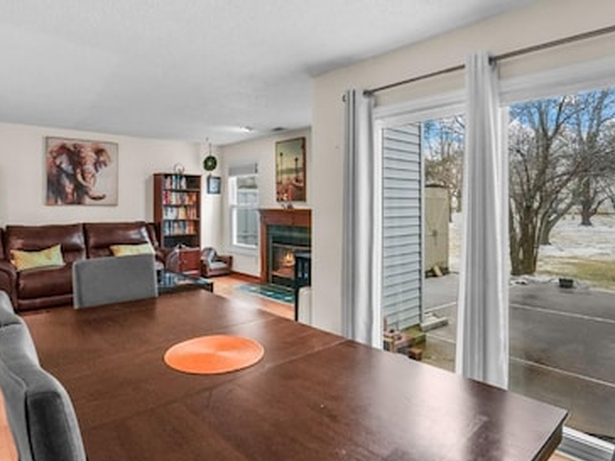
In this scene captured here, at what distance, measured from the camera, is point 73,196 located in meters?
5.61

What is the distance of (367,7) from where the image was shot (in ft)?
7.06

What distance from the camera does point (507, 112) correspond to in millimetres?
2344

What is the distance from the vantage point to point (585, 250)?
2241 mm

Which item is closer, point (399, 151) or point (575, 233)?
point (575, 233)

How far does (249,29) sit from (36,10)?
3.93ft

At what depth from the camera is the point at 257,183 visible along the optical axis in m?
6.78

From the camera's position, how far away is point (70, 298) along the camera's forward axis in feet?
14.7

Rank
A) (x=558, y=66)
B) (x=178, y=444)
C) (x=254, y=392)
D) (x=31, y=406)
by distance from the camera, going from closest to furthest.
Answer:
(x=31, y=406) → (x=178, y=444) → (x=254, y=392) → (x=558, y=66)

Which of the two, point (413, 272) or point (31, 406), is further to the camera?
point (413, 272)

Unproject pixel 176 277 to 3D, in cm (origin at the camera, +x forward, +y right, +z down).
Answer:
(478, -160, 55)

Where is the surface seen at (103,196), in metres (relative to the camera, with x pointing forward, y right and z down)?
(5.89, -3.14, -0.54)

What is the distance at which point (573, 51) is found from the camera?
2.05 meters

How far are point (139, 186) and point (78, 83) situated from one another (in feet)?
10.2

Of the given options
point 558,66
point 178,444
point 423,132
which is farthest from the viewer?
point 423,132

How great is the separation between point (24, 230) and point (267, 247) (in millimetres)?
3317

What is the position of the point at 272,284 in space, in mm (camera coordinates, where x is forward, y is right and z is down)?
(6312, -580, 811)

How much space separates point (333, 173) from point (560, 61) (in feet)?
5.23

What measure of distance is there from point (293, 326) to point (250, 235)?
5.37 meters

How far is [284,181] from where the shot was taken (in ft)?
20.3

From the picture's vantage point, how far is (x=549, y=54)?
2.11 meters

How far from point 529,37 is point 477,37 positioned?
290mm
